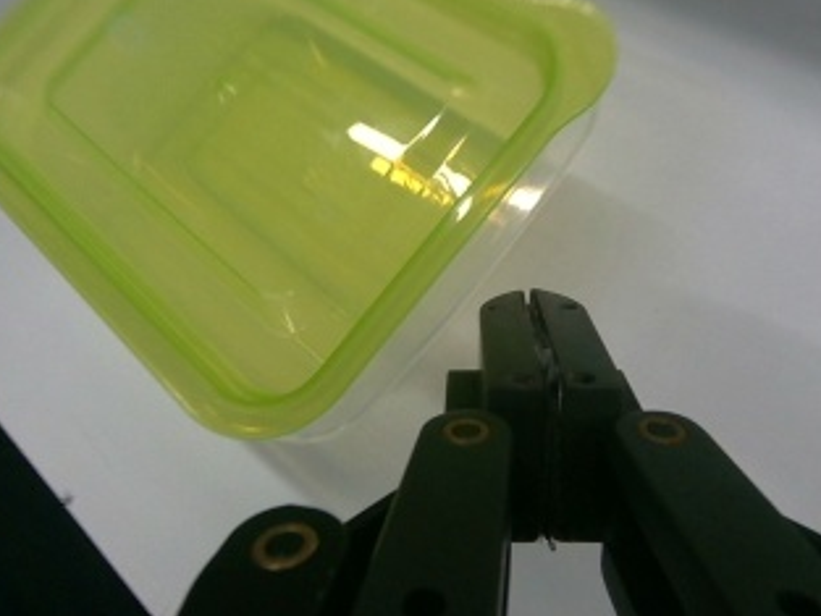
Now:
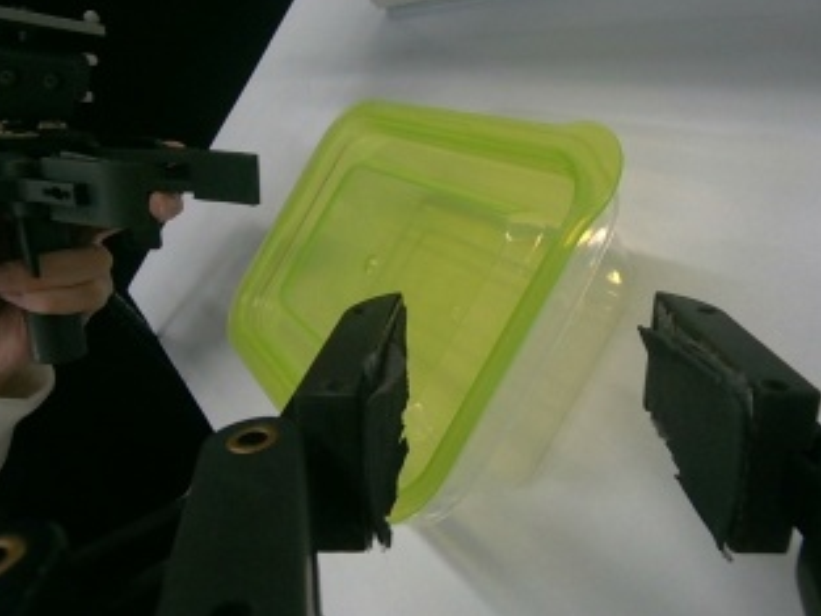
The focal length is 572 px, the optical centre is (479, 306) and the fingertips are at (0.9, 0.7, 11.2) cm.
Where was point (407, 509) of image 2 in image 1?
[275, 429]
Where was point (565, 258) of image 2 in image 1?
[521, 168]
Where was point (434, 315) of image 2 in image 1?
[275, 173]
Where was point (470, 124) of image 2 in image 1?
out of view
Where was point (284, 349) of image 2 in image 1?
[39, 166]
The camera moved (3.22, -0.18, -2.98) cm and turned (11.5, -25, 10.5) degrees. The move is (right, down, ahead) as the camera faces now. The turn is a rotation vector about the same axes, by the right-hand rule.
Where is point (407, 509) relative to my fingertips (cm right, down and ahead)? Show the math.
In image 1: (275, 429)
Lens distortion: small
Corrected for the turn = (275, 429) rotated by (-11.5, 25, -10.5) degrees = (564, 562)
Parallax in x = 564 − 407 = 157 px
Pixels from centre = 564 − 479 = 85 px
Depth = (focal length × move right − pixels from centre × move ahead) ÷ parallax = (572 × 3.22 − 85 × (-2.98)) ÷ 157 = (1841.84 − (-253.3)) ÷ 157 = 2095.14 ÷ 157 = 13.3 cm
Right of the camera = (x − centre x) × depth ÷ focal length = (407 − 479) × 13.3 ÷ 572 = -1.7 cm
Down from the camera = (y − centre y) × depth ÷ focal length = (509 − 306) × 13.3 ÷ 572 = 4.7 cm
From the fingertips = (right, down, depth) − fingertips = (-1.7, 4.7, 13.3) − (0.9, 0.7, 11.2) = (-2.6, 4.0, 2.1) cm
Between the fingers? no
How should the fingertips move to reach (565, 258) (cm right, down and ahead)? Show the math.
In image 1: (521, 168)
Lens distortion: small
Corrected for the turn = (521, 168) rotated by (-11.5, 25, -10.5) degrees = (772, 246)
Parallax in x = 772 − 565 = 207 px
Pixels from centre = 772 − 479 = 293 px
Depth = (focal length × move right − pixels from centre × move ahead) ÷ parallax = (572 × 3.22 − 293 × (-2.98)) ÷ 207 = (1841.84 − (-873.14)) ÷ 207 = 2714.98 ÷ 207 = 13.1 cm
Right of the camera = (x − centre x) × depth ÷ focal length = (565 − 479) × 13.1 ÷ 572 = 2.0 cm
Down from the camera = (y − centre y) × depth ÷ focal length = (258 − 306) × 13.1 ÷ 572 = -1.1 cm
From the fingertips = (right, down, depth) − fingertips = (2.0, -1.1, 13.1) − (0.9, 0.7, 11.2) = (1.1, -1.8, 1.9) cm
Between the fingers? no
